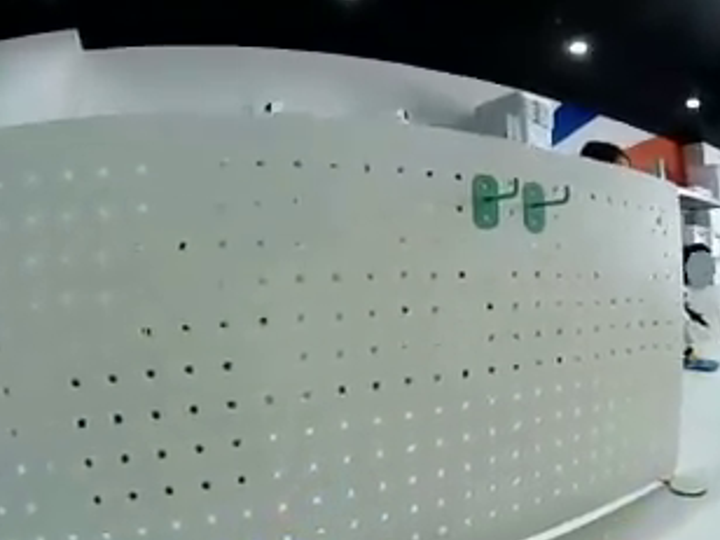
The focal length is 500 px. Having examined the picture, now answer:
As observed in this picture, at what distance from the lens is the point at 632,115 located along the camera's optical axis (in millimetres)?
3955

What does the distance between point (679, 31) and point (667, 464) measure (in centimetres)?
360.3

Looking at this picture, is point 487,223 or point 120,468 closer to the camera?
point 120,468

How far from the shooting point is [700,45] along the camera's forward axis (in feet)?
9.391

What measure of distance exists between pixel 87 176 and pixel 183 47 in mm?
2828

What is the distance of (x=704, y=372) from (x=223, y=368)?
4.277ft

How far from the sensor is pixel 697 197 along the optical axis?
3.511 meters

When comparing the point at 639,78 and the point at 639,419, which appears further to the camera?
the point at 639,78

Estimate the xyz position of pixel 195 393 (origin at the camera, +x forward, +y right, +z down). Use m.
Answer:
(0.301, -0.108, 0.075)

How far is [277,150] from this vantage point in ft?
1.086

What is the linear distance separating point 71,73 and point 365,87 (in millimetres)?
1825

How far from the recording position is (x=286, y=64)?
2870 millimetres

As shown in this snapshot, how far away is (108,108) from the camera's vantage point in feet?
7.990

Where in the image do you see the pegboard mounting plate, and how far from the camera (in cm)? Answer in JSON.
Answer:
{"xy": [262, 370], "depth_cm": 31.9}

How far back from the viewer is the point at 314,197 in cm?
33.9

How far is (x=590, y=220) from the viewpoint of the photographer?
0.438 meters

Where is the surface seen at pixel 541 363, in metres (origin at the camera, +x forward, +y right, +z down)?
(0.406, 0.158, 0.080)

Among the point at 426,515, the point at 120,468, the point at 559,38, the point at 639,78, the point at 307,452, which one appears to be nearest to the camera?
the point at 120,468
